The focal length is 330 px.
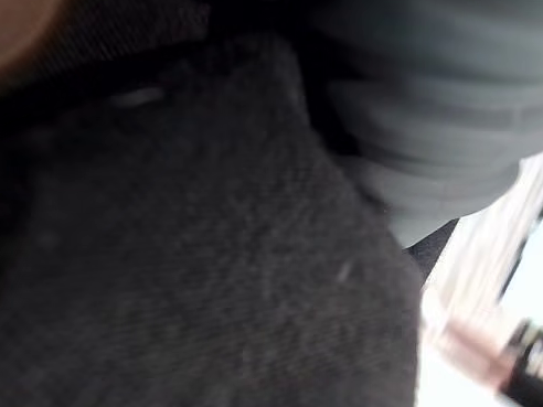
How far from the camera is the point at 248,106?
0.066m

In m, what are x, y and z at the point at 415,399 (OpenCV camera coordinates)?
(0.028, 0.039, 0.065)

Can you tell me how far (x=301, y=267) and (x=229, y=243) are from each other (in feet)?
0.049

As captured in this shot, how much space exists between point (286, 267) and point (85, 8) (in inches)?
2.45

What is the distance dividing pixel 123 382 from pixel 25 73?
0.209 feet

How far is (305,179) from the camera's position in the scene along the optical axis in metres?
0.067

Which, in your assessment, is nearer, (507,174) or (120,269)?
(120,269)

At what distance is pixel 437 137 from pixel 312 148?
0.023 meters

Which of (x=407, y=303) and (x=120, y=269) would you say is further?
(x=407, y=303)

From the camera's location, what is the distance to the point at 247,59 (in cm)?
6.8

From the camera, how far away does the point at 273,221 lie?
62 millimetres

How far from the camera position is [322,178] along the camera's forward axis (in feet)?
0.225

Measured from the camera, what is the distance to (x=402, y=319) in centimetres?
6.7

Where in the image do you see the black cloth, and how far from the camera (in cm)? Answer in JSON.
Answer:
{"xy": [167, 319], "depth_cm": 4.9}

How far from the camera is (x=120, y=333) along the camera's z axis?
0.047 m

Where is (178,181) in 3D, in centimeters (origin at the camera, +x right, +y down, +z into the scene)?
(-1.6, -0.4, 5.7)

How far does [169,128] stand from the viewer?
0.059 m
